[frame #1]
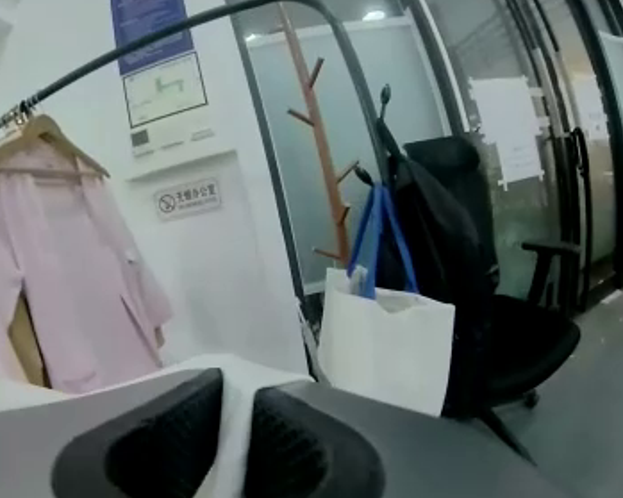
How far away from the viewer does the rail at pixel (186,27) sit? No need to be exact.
42 cm
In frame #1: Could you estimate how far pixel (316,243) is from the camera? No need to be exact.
131 cm
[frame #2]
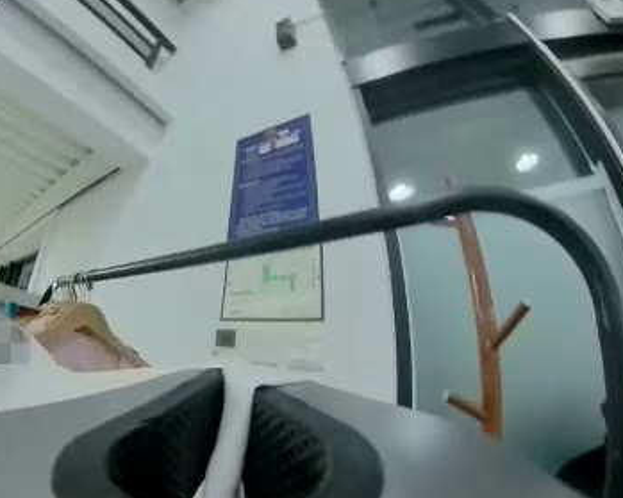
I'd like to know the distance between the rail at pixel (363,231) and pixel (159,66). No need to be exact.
246 cm
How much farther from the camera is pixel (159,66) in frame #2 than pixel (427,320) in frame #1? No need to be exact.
132 cm
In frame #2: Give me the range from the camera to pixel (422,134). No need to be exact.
120 cm
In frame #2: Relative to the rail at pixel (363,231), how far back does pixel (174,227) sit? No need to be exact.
68 cm
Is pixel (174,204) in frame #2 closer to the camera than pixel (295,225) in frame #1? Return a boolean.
true
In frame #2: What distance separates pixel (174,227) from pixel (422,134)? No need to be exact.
116 cm
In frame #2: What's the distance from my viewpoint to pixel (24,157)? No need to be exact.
126 cm
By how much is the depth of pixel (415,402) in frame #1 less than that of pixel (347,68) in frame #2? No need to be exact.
84 cm
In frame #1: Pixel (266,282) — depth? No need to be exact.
95 cm
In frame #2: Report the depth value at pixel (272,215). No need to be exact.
79 cm
